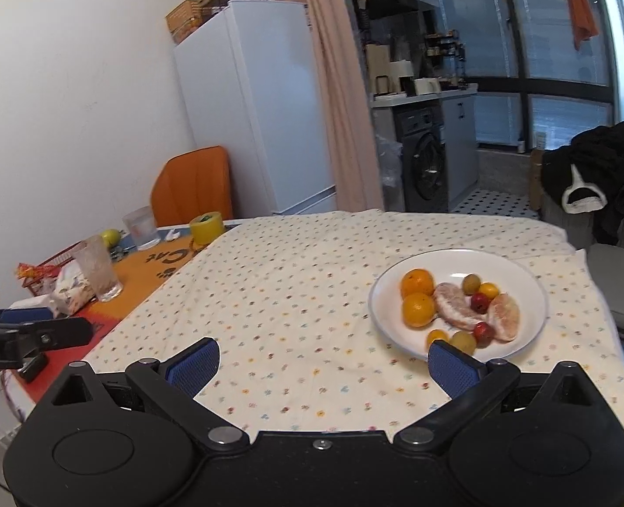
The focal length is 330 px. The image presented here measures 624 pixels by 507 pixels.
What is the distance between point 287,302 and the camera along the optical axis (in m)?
0.46

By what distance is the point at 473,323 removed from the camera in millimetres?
314

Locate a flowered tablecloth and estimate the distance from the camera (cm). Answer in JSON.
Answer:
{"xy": [291, 289], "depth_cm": 48.5}

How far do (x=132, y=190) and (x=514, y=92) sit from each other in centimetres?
278.8

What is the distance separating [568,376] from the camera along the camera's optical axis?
6.5cm

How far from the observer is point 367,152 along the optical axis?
1420mm

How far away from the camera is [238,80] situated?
1050 mm

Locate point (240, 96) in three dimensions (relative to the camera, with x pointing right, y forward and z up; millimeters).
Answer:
(-267, 1087, 580)

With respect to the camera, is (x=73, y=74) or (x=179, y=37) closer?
(x=73, y=74)

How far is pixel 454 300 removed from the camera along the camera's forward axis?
1.143 feet

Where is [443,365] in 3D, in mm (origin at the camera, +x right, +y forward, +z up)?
(49, 110, -41)

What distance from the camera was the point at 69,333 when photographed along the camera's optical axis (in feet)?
0.83

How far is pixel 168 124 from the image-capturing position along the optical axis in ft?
4.43

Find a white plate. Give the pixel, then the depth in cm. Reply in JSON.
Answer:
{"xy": [531, 281], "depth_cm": 32.1}

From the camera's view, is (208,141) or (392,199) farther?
(392,199)

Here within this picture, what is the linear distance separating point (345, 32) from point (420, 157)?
0.91m

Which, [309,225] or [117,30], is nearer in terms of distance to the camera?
[309,225]

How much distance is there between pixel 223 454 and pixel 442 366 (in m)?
0.09

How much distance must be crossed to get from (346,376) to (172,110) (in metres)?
1.48
